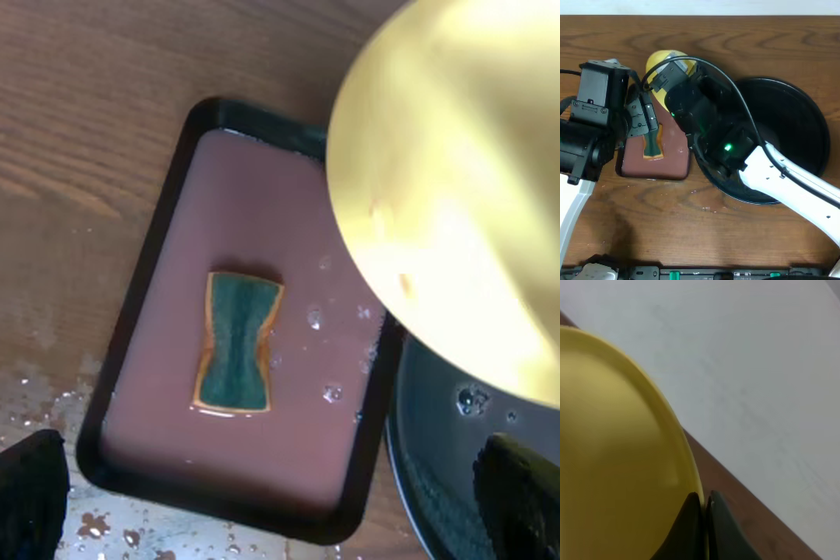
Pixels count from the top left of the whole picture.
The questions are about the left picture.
How far away along the pointing direction is the green-and-orange sponge near <237, 343> from the gripper fingertips?
[1] 0.463m
[2] 0.219m
2
How far must you still advance to be level with the small brown tray near <160, 388>?
[1] 0.800m
[2] 0.210m
[3] 0.410m
2
teleop check: sideways distance from claw to the small brown tray near <160, 388>?
[1] 0.077m to the right
[2] 0.077m to the left
2
